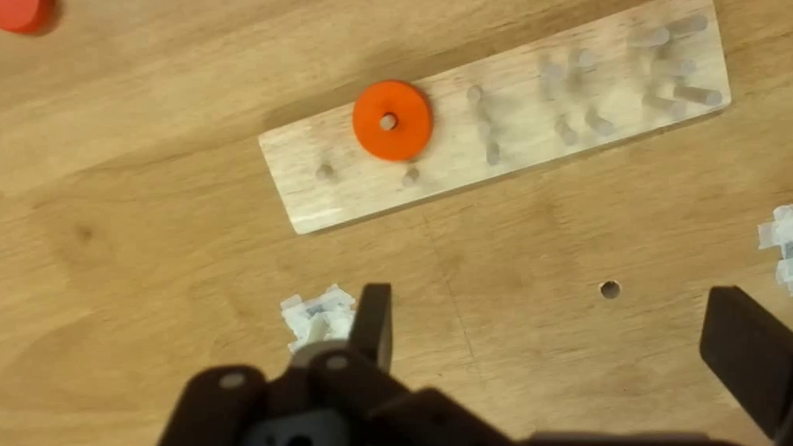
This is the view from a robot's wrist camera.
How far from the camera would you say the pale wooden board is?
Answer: 11.1in
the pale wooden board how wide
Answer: 2.1in
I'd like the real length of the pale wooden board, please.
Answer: 8.3in
